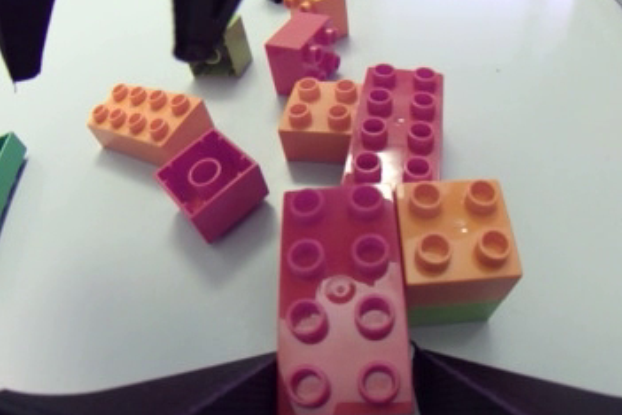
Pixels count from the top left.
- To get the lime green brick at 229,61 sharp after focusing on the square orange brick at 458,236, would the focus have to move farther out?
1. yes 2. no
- 1.
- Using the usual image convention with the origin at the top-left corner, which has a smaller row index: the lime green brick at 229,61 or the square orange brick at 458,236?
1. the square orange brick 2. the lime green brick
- 2.
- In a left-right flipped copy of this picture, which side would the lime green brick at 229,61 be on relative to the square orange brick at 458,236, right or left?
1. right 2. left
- 1.
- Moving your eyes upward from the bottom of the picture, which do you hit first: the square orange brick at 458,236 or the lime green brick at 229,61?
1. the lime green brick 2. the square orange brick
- 2.
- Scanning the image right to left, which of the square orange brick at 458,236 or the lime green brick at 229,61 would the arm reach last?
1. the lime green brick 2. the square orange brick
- 1.
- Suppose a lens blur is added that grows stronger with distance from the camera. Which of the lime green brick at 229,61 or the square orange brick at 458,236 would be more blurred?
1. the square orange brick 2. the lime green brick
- 2.
